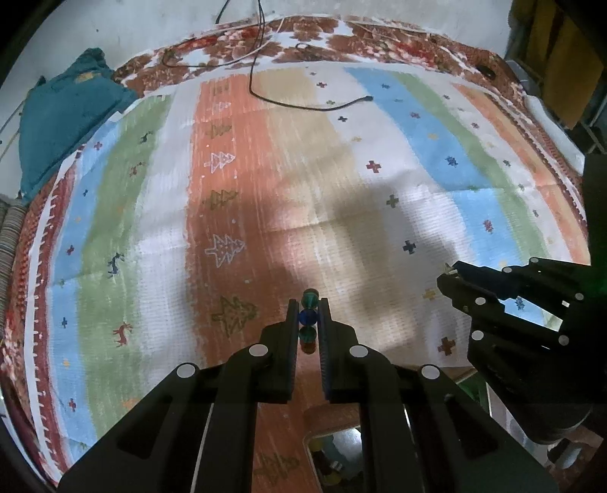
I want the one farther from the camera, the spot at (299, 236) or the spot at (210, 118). spot at (210, 118)
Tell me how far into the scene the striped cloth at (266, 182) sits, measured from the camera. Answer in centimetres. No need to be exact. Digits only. 26
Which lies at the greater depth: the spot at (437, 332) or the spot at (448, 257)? spot at (448, 257)
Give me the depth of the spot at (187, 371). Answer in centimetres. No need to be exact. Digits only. 6
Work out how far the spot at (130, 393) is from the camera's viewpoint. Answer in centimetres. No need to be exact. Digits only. 15
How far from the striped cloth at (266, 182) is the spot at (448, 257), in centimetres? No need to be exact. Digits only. 23
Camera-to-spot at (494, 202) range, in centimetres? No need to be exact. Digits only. 27
